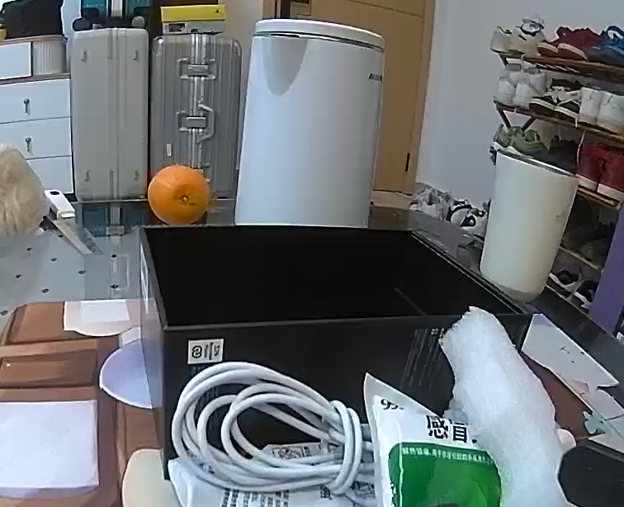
For pixel 248,366 and pixel 87,174, which is farther from the camera? Use a full sentence.
Of pixel 248,366 and pixel 87,174, the one with the larger depth is pixel 87,174.
For pixel 62,179 and pixel 438,458, which is farther from the camera? Use a full sentence.
Ranking pixel 62,179 and pixel 438,458 by depth, the farther comes out as pixel 62,179.
Work out how far pixel 447,132 is from the camera's viewpoint. Roughly is fine. Use a full sentence.
The distance from the camera to pixel 447,132 comes out to 9 feet.
From where this photo was taken, how far away is pixel 555,75? Roughly is fine. Tell me briefly.
Along the camera's viewing axis, pixel 555,75 is 5 feet out.
I'm wondering how far pixel 62,179 is from pixel 248,366. Roughly is fine. Use a full sentence.
The direct distance between pixel 248,366 and pixel 62,179 works out to 6 feet.
